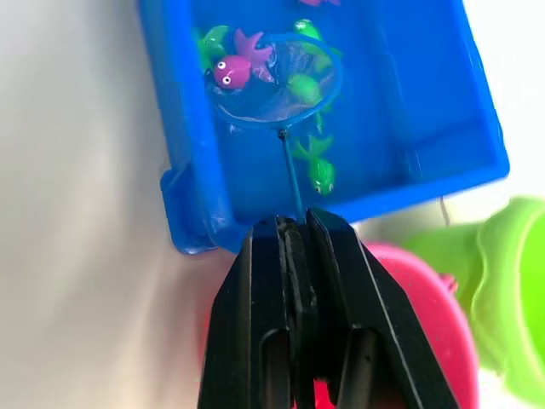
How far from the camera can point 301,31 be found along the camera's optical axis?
0.23 m

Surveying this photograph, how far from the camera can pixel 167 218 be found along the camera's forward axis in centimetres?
18.4

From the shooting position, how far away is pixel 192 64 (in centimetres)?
13.4

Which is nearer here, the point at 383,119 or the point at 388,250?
the point at 388,250

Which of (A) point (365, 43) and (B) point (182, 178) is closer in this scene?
(B) point (182, 178)

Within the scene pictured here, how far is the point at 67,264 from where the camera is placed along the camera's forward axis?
0.569 feet

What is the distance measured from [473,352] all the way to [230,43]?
0.23 m

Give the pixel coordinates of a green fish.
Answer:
(303, 87)

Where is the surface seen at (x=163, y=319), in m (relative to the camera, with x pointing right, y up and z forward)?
(-0.061, -0.066, 0.186)

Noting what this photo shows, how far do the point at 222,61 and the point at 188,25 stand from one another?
0.209 ft

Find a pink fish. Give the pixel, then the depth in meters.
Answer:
[232,72], 0.198 meters

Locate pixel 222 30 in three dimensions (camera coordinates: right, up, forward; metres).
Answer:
(-0.031, 0.108, 0.208)

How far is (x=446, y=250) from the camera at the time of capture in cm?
21.8

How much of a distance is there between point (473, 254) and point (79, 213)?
232 millimetres

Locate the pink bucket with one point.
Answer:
[429,328]

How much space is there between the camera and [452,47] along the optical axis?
217 millimetres

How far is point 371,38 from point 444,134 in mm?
94

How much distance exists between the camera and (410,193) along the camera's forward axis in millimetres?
190

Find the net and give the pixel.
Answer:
(278, 80)

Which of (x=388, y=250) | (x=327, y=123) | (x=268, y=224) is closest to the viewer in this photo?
(x=268, y=224)

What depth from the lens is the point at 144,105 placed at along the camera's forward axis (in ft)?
0.65
